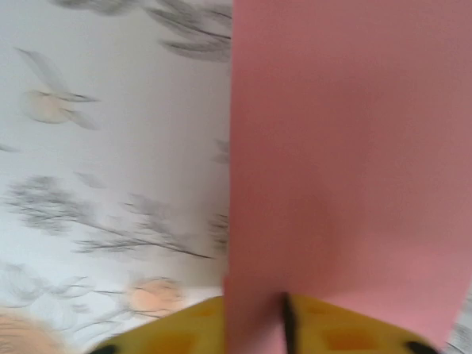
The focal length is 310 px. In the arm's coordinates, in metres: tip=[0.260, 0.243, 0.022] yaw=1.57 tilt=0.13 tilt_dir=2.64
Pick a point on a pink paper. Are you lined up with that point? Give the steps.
Pink paper: at (369, 113)
Spot straight below the gripper: (257, 290)
Offset right in the picture ~ 0.033 m
Offset up in the picture ~ 0.056 m
Picture right, in the arm's axes = (cos(yaw), sin(yaw)) = (cos(1.57), sin(1.57)) = (0.001, 1.000)
Picture up, in the arm's axes = (-sin(yaw), cos(yaw)) = (-1.000, 0.001)
Move = offset right * picture right + offset up * picture up = 0.033 * (0.001, 1.000) + 0.056 * (-1.000, 0.001) = (-0.056, 0.033) m
Goal = tip + move = (0.260, 0.243) + (-0.056, 0.033) = (0.204, 0.276) m
Distance to move = sqrt((-0.056)**2 + 0.033**2) = 0.065 m
Lined up (within 0.02 m)? 0.065 >= 0.02, so no
